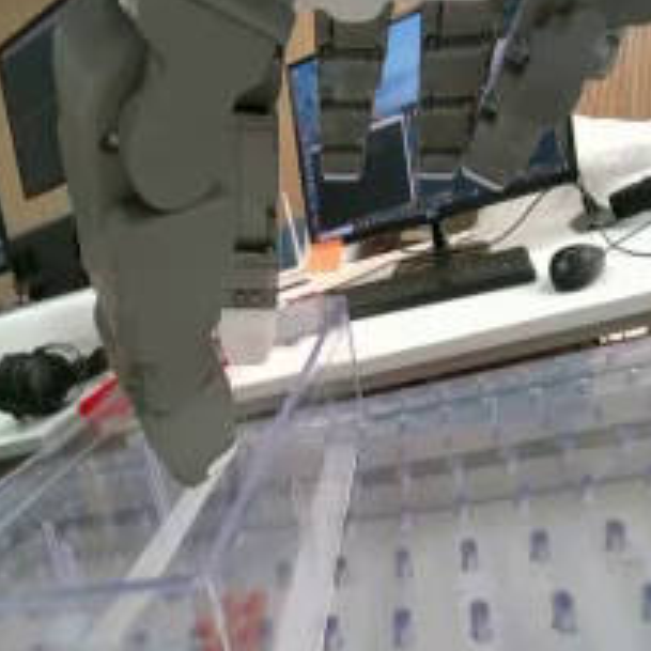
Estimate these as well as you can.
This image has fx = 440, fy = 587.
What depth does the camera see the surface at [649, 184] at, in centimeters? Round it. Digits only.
79
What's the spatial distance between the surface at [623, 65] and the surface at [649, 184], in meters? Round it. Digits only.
1.70
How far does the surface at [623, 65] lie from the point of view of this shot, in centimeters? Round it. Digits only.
206
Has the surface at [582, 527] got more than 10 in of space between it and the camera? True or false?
false
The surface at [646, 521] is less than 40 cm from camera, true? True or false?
true
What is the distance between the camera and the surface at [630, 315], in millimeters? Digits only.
519
